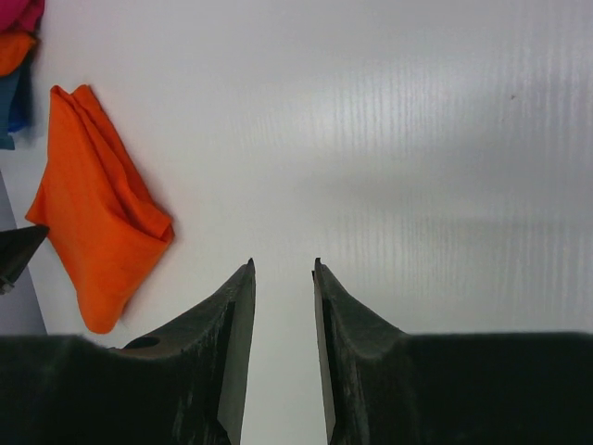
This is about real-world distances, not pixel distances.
The spot at (126, 94) and the spot at (224, 405) sit about 35.3 cm from each other.
Along the camera's viewing axis, the spot at (163, 165) is 34.7 cm out.
By my estimate, the spot at (126, 94) is 35.4 cm from the camera.
The spot at (355, 68) lies at roughly 21.8 cm from the camera.
From where the picture was taken, the spot at (129, 280) is about 39.4 cm away.
In camera coordinates, the spot at (34, 68) has a depth of 44.6 cm.
Looking through the camera, the spot at (576, 162) is about 16.9 cm away.
The segment joining the spot at (34, 68) and the spot at (129, 280) has a length of 29.7 cm.
